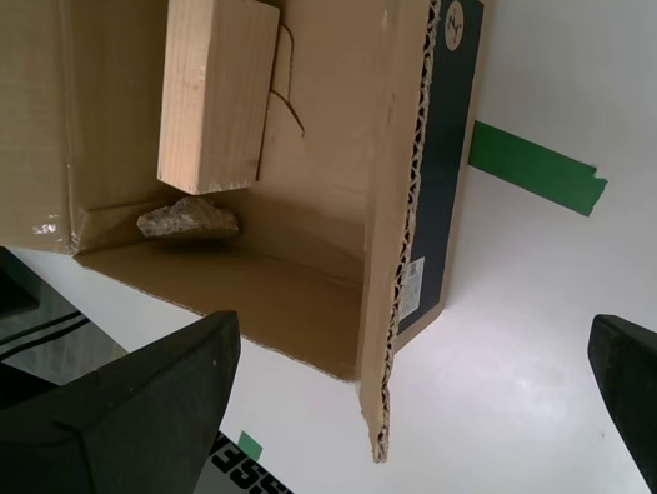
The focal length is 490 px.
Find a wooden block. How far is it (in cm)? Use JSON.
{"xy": [221, 33], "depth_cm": 28.3}
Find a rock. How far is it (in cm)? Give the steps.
Location: (194, 218)
Edge pixels: (139, 218), (236, 218)
Apparent size = 236 - 139 = 97 px
True size: about 6.7 cm
Depth = focal length * true size / apparent size = 490 * 6.7 / 97 = 33.8 cm
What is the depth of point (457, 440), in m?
0.332
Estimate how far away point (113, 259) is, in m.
0.331
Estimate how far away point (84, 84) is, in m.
0.306
